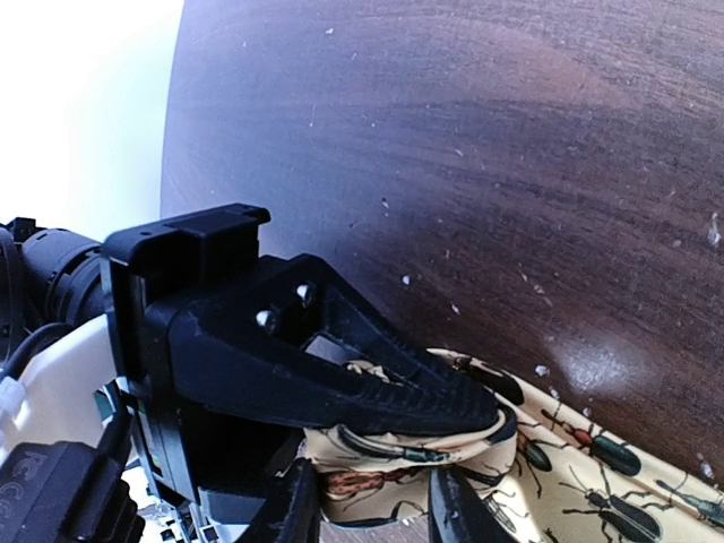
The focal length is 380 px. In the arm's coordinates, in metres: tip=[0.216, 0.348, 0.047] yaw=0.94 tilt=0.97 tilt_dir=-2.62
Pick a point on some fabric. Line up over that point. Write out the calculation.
Fabric: pixel (561, 481)
Going straight down, the gripper lands at: (374, 474)
Offset right in the image ~ 0.039 m
Offset up in the image ~ 0.001 m
Image right, in the arm's axes = (cos(yaw), sin(yaw)) = (cos(0.94), sin(0.94)) = (0.590, 0.808)
Image up, in the arm's axes = (-sin(yaw), cos(yaw)) = (-0.808, 0.590)
Move = offset right * image right + offset up * image up = 0.039 * (0.590, 0.808) + 0.001 * (-0.808, 0.590) = (0.022, 0.032) m
Goal = tip + move = (0.216, 0.348) + (0.022, 0.032) = (0.238, 0.380) m
Distance to move = sqrt(0.022**2 + 0.032**2) = 0.039 m
Lined up to begin with (within 0.02 m)? 0.039 >= 0.02, so no
